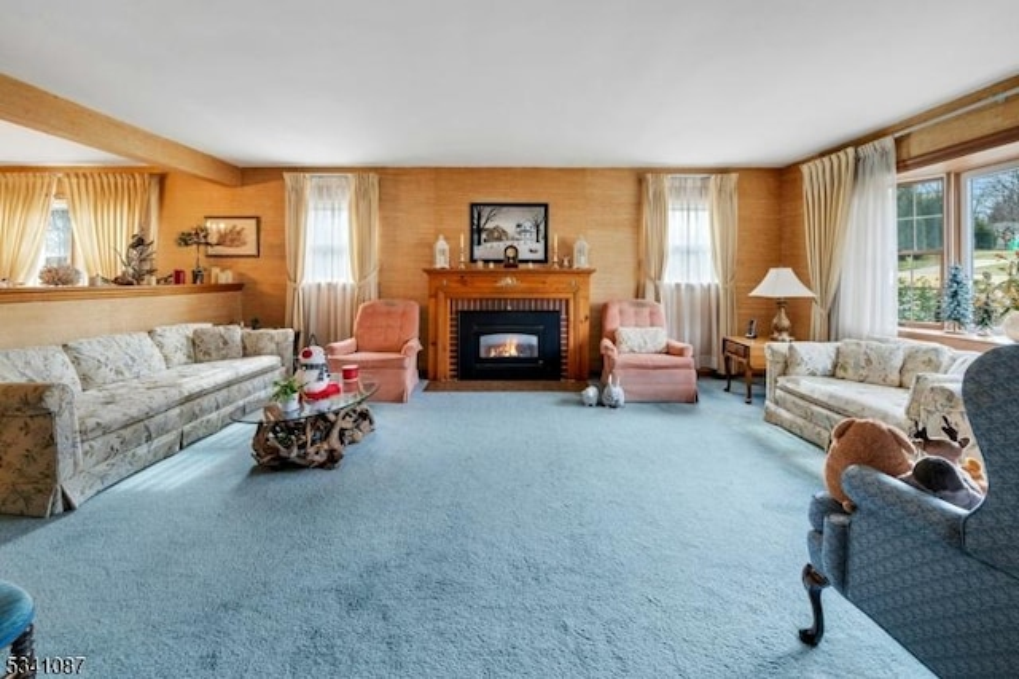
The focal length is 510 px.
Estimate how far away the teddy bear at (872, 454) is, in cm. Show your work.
Edge pixels: (825, 489), (907, 435)
True span ≈ 31.4 cm
Apparent span = √((907 - 825)² + (489 - 435)²) = 98 px
Distance from the camera = focal length · true span / apparent span = 510 · 31.4 / 98 = 163.4 cm
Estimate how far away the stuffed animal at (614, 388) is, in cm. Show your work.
Edge pixels: (611, 373), (611, 407)
True span ≈ 34.4 cm
Apparent span = 407 - 373 = 34 px
Distance from the camera = focal length · true span / apparent span = 510 · 34.4 / 34 = 516.0 cm
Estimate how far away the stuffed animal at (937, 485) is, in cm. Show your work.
Edge pixels: (913, 465), (983, 498)
True span ≈ 22.0 cm
Apparent span = √((983 - 913)² + (498 - 465)²) = 77 px
Distance from the camera = focal length · true span / apparent span = 510 · 22.0 / 77 = 145.7 cm
